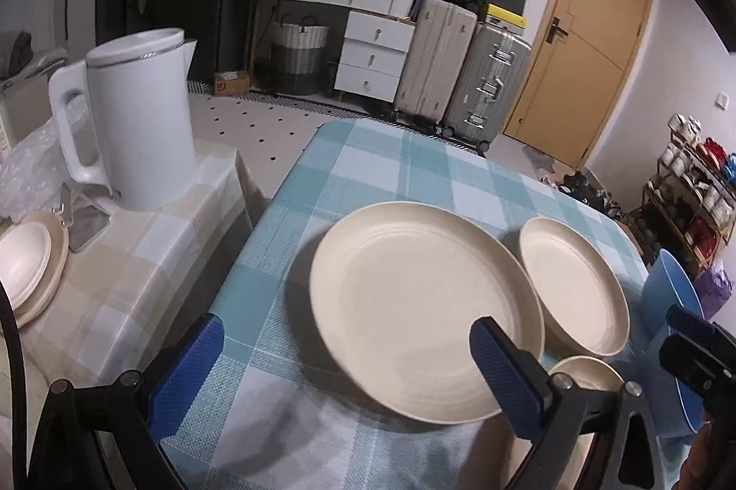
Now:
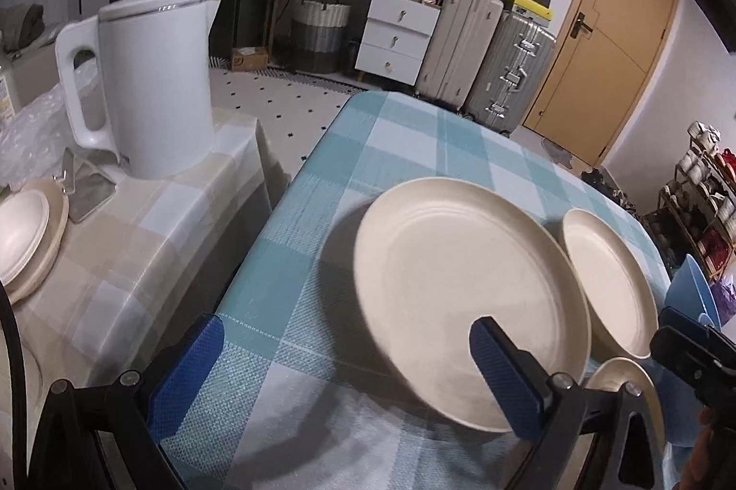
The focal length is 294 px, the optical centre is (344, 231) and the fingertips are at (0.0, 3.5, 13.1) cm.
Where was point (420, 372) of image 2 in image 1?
[374, 375]
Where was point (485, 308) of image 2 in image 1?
[439, 317]
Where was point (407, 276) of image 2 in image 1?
[362, 292]
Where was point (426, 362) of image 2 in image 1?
[380, 366]
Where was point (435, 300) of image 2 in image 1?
[388, 312]
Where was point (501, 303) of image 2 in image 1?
[454, 311]
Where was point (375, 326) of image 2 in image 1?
[330, 338]
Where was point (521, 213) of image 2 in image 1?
[476, 228]
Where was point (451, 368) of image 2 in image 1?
[405, 371]
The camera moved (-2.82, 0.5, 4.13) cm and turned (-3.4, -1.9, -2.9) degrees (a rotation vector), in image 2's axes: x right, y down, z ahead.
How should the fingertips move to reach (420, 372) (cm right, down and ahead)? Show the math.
Match in image 1: (374, 375)
Lens distortion: too large to triangulate
Estimated depth ~ 18.3 cm
Right of the camera ~ 5.3 cm
Down from the camera ~ 9.8 cm
From the fingertips = (right, down, depth) - fingertips = (5.3, 9.8, 18.3) - (0.0, 3.5, 13.1) = (5.3, 6.3, 5.2) cm
Between the fingers? no
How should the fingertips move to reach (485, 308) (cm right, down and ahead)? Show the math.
Match in image 1: (439, 317)
Lens distortion: too large to triangulate
Estimated depth ~ 23.4 cm
Right of the camera ~ 12.6 cm
Down from the camera ~ 6.8 cm
From the fingertips = (right, down, depth) - fingertips = (12.6, 6.8, 23.4) - (0.0, 3.5, 13.1) = (12.6, 3.3, 10.3) cm
Between the fingers? no
